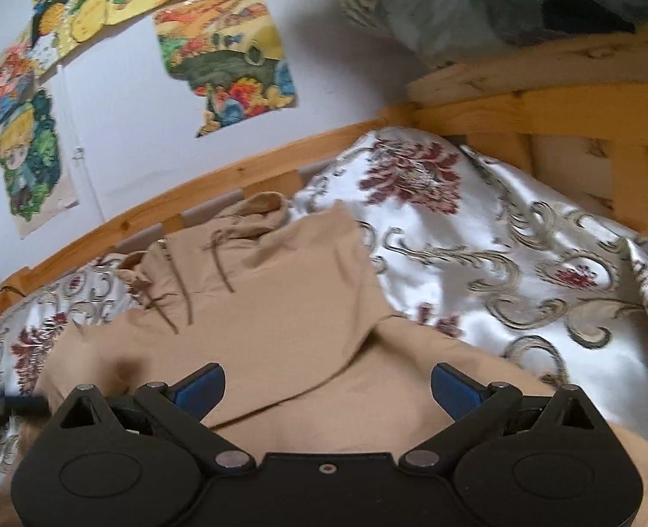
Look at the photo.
the spot at pixel (473, 400) camera range = 8.9 centimeters
the spot at pixel (469, 30) ↔ the spot at pixel (473, 400) distance = 39.3 centimeters
the spot at pixel (188, 88) distance from viewpoint = 59.6 centimeters
point-to-point distance the spot at pixel (182, 208)–the spot at pixel (253, 188) = 15.4 centimeters
the spot at pixel (182, 208) range from camera = 61.3 centimeters
